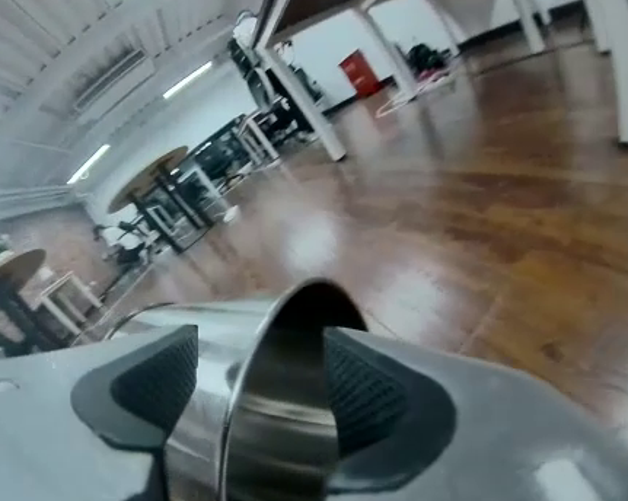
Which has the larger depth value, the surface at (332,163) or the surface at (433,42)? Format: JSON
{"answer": "surface at (433,42)"}
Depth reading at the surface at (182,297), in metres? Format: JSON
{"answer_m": 0.880}
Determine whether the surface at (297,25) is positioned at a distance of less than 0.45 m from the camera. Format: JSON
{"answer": false}
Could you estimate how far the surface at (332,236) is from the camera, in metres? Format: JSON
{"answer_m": 0.620}
